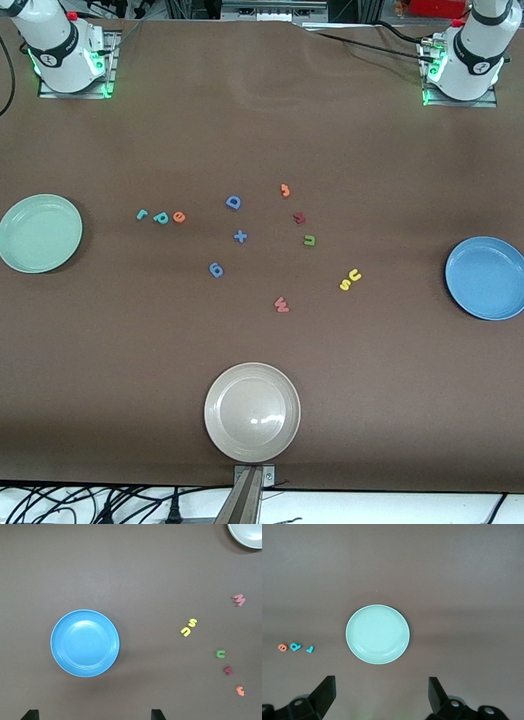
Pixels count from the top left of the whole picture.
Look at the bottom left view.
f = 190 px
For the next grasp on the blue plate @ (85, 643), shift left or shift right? Left.
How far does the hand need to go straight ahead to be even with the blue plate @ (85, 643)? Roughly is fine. 402 millimeters.
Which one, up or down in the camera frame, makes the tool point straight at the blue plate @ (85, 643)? Up.
